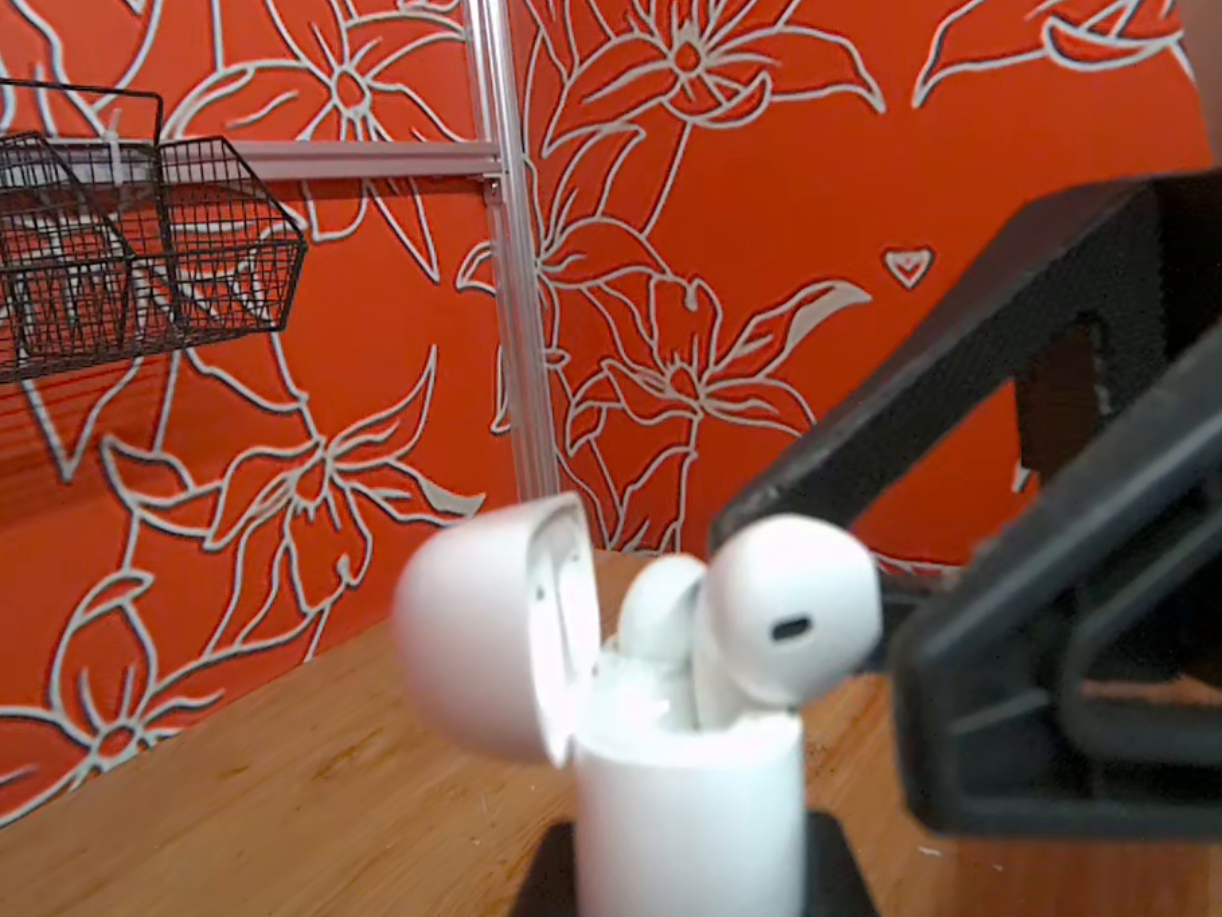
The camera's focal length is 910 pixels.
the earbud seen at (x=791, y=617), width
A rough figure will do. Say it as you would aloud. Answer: two centimetres
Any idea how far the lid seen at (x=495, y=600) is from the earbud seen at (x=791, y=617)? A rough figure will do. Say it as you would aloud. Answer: three centimetres
